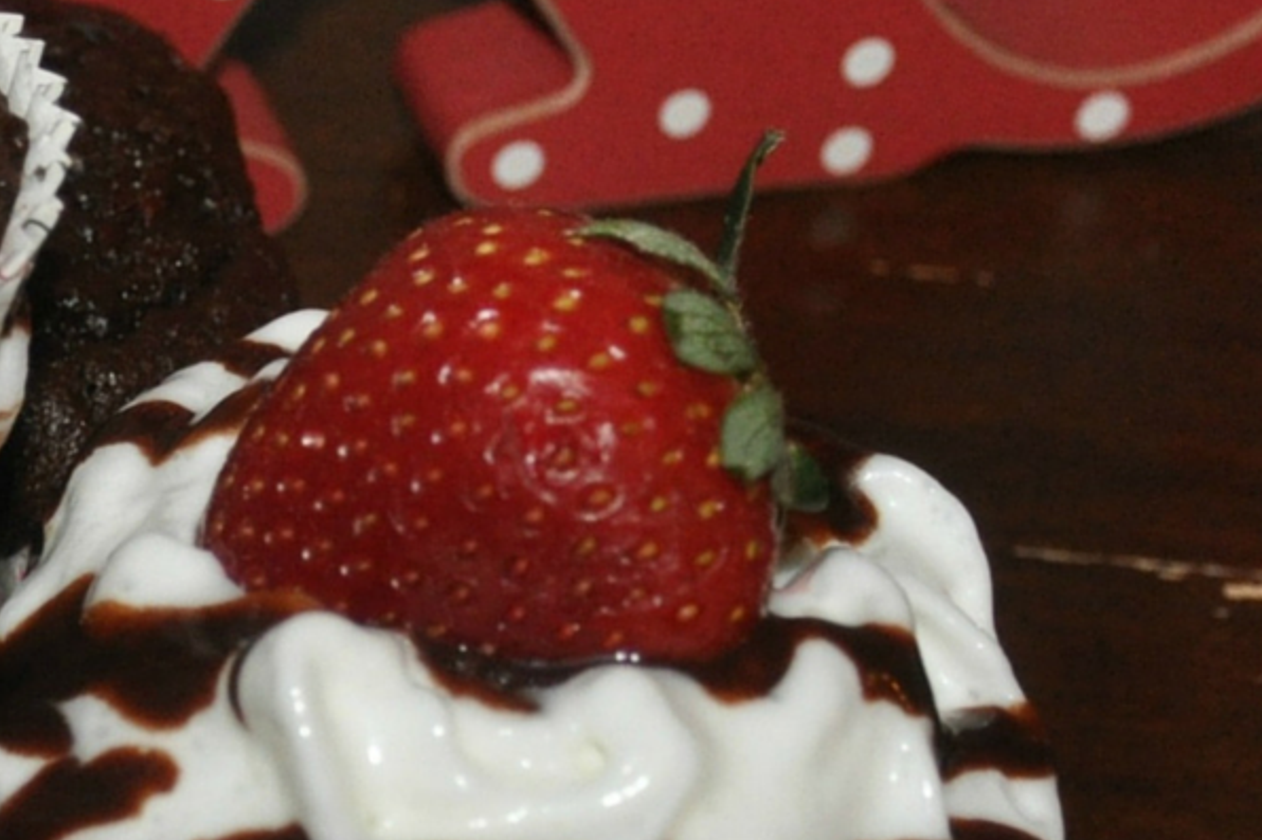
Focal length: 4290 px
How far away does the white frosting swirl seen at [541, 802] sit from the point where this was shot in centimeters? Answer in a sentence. From the lens, the white frosting swirl seen at [541, 802] is about 27.1 cm away.
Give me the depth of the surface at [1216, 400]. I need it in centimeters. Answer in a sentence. The distance between the lens and the surface at [1216, 400] is 37.8 cm.
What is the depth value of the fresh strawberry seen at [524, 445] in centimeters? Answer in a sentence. The fresh strawberry seen at [524, 445] is at a depth of 27.1 cm.
